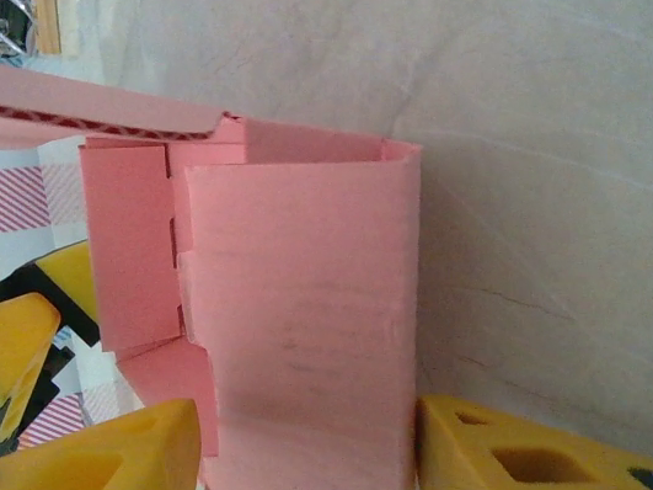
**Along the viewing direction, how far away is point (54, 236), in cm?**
around 62.6 cm

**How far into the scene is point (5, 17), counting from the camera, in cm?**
around 47.0 cm

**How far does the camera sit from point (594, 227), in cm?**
around 8.3 cm

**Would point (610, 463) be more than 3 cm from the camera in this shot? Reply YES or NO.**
YES

